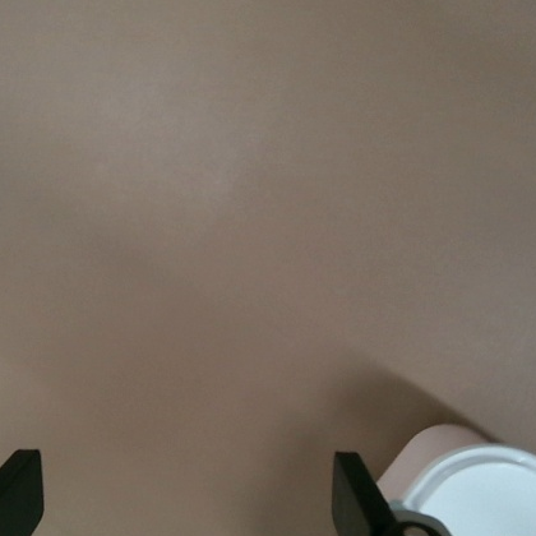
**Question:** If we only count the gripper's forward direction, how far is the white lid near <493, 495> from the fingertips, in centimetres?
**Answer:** 18.6

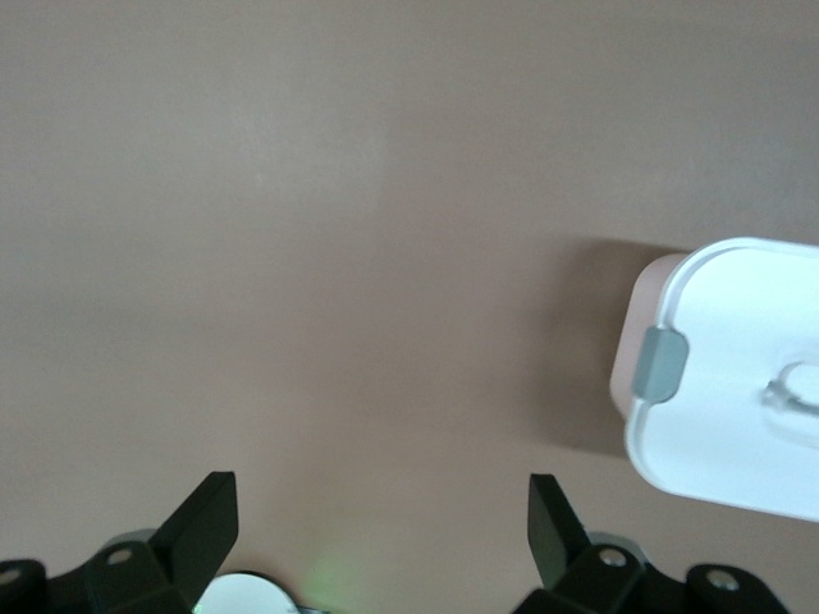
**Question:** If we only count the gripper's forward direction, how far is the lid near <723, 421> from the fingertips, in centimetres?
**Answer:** 26.8

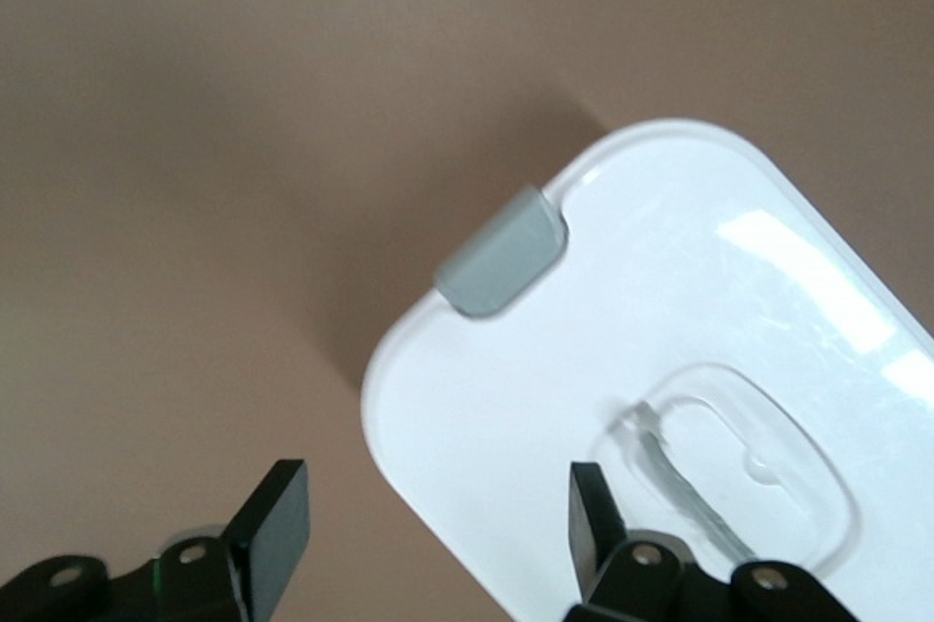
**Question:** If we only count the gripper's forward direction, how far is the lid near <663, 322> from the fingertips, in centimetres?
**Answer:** 13.0

